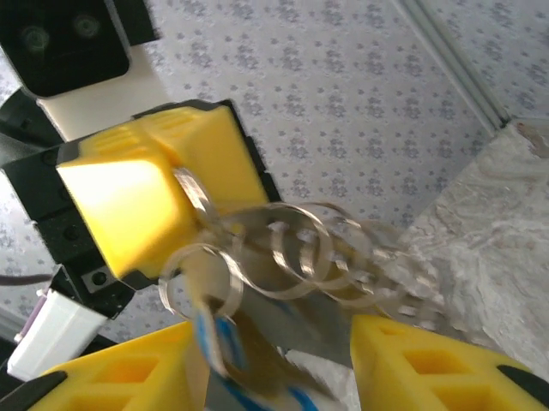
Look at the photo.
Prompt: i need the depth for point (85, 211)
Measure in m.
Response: ~0.088 m.

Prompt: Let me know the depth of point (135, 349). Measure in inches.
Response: ~2.9 in.

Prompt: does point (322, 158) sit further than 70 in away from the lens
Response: No.

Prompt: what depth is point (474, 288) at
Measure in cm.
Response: ~52.5 cm.

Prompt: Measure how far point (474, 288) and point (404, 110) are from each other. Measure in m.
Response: ~0.393 m.

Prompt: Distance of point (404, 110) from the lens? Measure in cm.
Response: ~72.3 cm.

